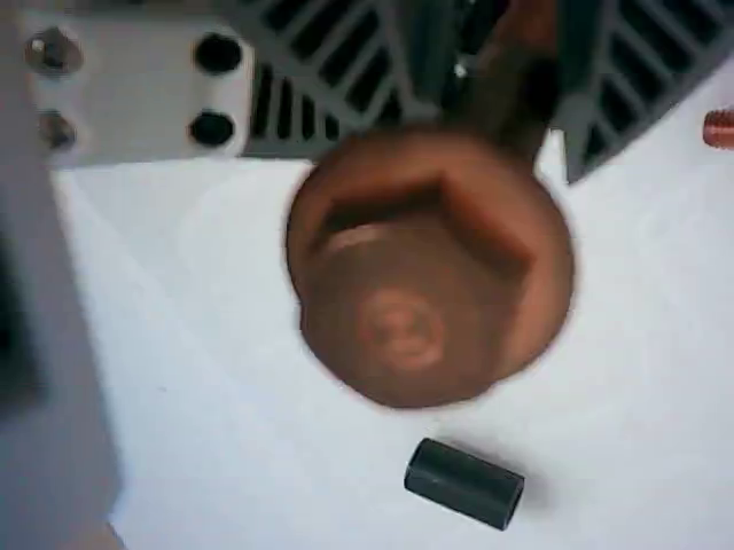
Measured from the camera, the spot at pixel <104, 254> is 246 millimetres away.
